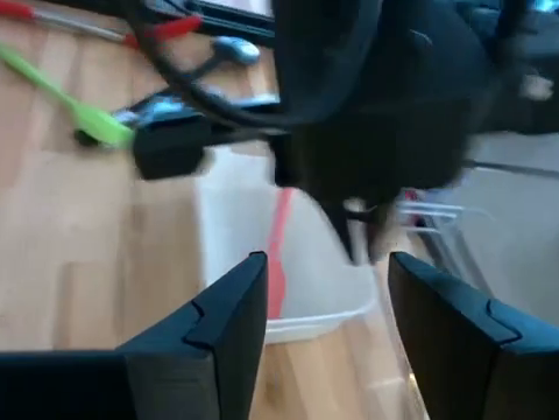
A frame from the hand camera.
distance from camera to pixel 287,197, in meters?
0.384 meters
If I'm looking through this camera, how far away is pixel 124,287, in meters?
0.334 meters
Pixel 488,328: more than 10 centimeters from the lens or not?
nope
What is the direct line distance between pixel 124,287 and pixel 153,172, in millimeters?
218 millimeters
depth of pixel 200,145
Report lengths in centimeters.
14.3 centimeters
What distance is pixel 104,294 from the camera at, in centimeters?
32.5 centimeters
